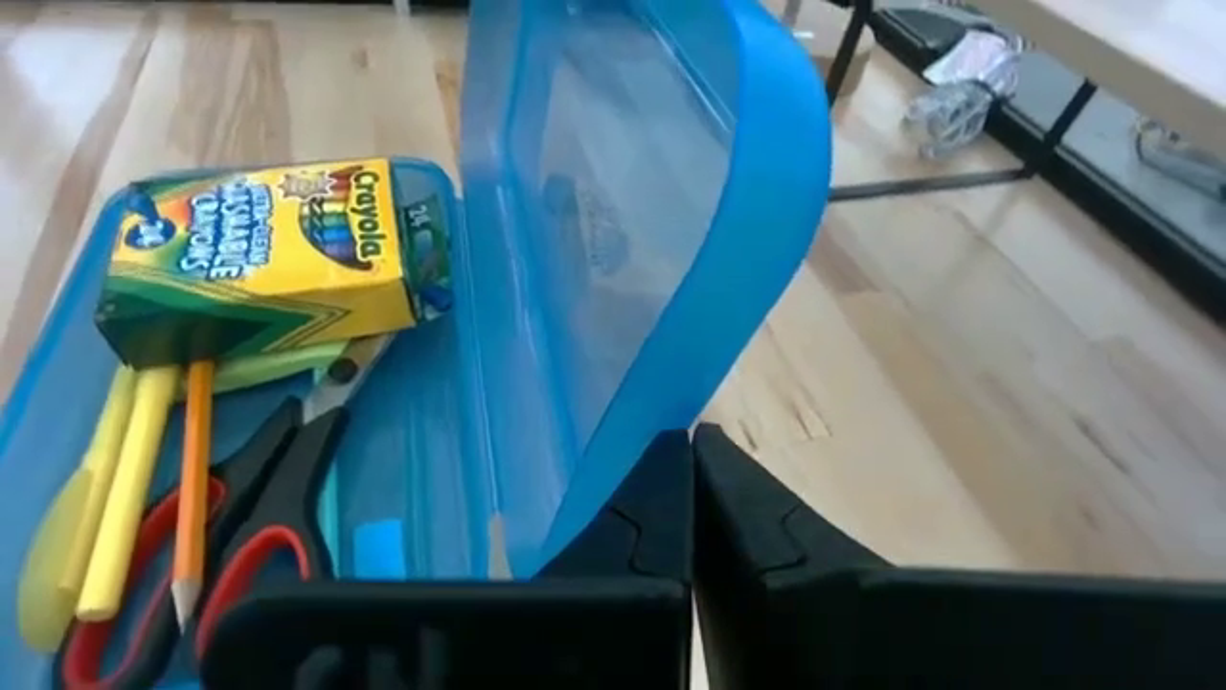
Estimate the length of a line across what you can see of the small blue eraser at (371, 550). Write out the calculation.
Real span ≈ 1.7 cm
Opposite edges: (353, 550), (403, 550)
Apparent span = 403 − 353 = 50 px
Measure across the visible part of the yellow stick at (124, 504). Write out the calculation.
Real span ≈ 8.9 cm
Opposite edges: (94, 620), (160, 368)
Apparent span = √((160 − 94)² + (620 − 368)²) = 260 px
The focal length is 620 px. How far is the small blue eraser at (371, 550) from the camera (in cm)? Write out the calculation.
Depth = focal length × real span / apparent span = 620 × 1.7 / 50 = 21.1 cm
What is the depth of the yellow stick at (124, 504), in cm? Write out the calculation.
Depth = focal length × real span / apparent span = 620 × 8.9 / 260 = 21.2 cm
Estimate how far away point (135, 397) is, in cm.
22.2
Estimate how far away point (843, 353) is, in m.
0.33
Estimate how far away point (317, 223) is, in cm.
25.0
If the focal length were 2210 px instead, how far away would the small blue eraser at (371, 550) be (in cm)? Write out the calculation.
Depth = focal length × real span / apparent span = 2210 × 1.7 / 50 = 75.1 cm
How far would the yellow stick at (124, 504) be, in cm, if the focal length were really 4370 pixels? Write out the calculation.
Depth = focal length × real span / apparent span = 4370 × 8.9 / 260 = 149.6 cm
